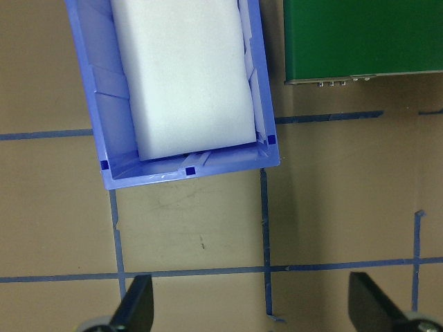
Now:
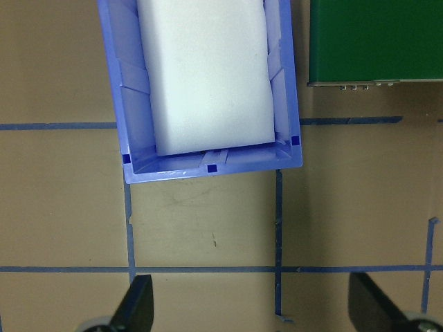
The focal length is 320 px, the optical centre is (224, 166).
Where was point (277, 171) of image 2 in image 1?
[262, 170]
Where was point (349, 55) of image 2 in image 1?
[324, 52]
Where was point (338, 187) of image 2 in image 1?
[323, 183]
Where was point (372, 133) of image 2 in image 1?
[353, 128]
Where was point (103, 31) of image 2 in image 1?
[75, 38]
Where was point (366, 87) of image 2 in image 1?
[343, 83]
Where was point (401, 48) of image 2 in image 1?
[376, 43]
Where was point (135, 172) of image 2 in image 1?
[114, 178]
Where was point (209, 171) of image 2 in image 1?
[187, 173]
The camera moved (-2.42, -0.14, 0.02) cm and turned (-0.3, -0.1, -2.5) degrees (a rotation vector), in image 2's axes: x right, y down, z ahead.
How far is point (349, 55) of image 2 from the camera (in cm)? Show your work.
In image 1: (324, 52)
Lens distortion: small
With the camera's turn undone = (324, 52) rotated by (0.3, 0.1, 2.5) degrees = (330, 55)
Parallax in x = 330 - 349 = -19 px
Pixels from centre = 330 - 224 = 106 px
Depth = (focal length * move right - pixels from centre * move ahead) / parallax = (320 * (-2.42) - 106 * 0.02) / (-19) = (-774.4 - 2.12) / (-19) = -776.52 / (-19) = 40.9 cm
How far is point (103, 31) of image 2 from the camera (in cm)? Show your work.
In image 1: (75, 38)
Lens distortion: small
With the camera's turn undone = (75, 38) rotated by (0.3, 0.1, 2.5) degrees = (81, 30)
Parallax in x = 81 - 103 = -22 px
Pixels from centre = 81 - 224 = -143 px
Depth = (focal length * move right - pixels from centre * move ahead) / parallax = (320 * (-2.42) - (-143) * 0.02) / (-22) = (-774.4 - (-2.86)) / (-22) = -771.54 / (-22) = 35.1 cm
